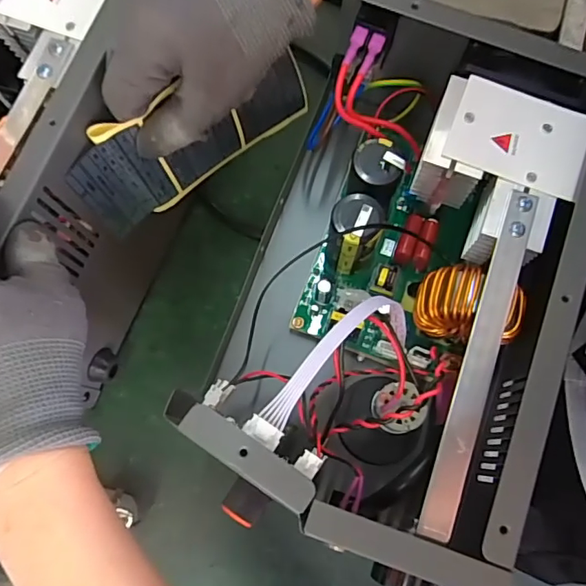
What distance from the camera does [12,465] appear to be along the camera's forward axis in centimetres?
18.6

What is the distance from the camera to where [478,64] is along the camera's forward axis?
278mm

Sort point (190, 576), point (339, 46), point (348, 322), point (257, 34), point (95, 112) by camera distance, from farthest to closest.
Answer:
point (339, 46) > point (190, 576) > point (95, 112) > point (257, 34) > point (348, 322)

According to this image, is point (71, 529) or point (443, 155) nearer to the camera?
point (71, 529)

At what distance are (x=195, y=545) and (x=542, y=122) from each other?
34.8cm

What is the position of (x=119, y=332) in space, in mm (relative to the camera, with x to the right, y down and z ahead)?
(-132, 31, 380)

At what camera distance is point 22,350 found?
200 millimetres

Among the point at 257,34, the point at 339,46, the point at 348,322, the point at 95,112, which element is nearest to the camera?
the point at 348,322

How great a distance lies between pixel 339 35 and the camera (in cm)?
44.7

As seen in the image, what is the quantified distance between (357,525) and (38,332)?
0.505ft

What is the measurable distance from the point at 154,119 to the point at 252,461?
18.9cm

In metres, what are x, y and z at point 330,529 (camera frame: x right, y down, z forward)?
(0.015, 0.098, 0.195)

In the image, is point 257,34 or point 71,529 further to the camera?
point 257,34

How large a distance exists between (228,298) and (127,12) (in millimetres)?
209

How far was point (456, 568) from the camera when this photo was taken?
0.189 metres

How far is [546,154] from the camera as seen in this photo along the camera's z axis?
0.263 m

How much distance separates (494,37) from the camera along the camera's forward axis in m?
0.269

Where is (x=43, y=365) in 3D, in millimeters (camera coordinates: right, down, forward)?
(-102, 30, 203)

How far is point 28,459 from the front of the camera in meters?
0.188

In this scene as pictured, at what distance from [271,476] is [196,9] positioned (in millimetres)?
212

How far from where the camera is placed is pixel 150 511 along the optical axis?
1.155ft

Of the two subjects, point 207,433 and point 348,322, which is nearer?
point 207,433

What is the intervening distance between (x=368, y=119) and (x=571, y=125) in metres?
0.109
